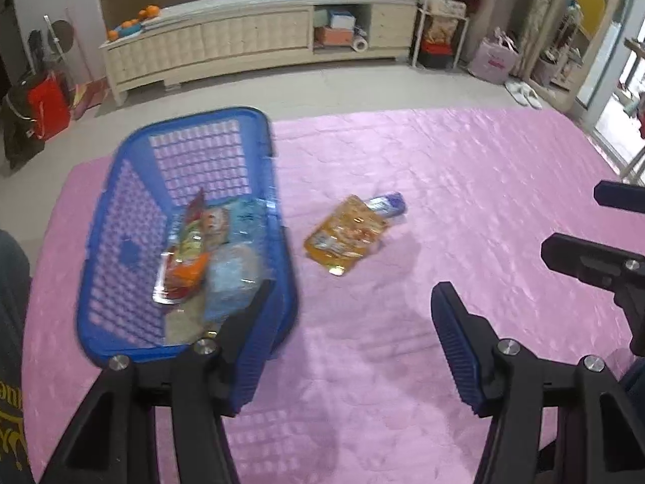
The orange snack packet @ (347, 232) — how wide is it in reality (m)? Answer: 0.064
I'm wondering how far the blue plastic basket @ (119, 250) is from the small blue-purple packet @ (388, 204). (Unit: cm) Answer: 31.0
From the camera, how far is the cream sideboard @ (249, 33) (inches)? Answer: 50.8
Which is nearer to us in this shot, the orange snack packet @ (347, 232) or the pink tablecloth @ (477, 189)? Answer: orange snack packet
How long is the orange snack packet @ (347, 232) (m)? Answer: 0.091
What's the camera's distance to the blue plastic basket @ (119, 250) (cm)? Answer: 22.9
